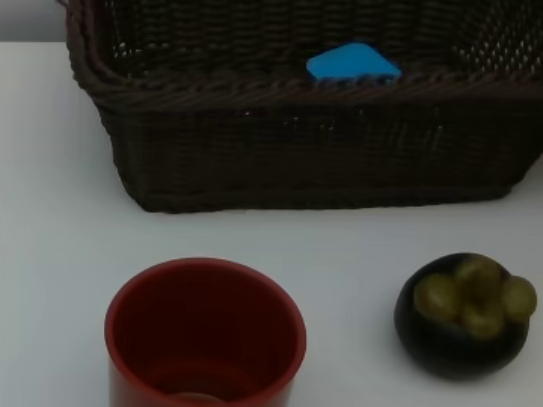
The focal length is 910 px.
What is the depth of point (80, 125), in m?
0.589
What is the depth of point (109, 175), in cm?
55.6
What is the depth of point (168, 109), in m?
0.449
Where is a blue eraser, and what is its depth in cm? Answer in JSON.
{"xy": [356, 59], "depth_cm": 59.0}
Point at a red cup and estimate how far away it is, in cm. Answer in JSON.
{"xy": [202, 333], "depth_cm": 41.9}
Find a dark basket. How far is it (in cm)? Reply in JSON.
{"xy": [189, 59], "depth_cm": 62.6}
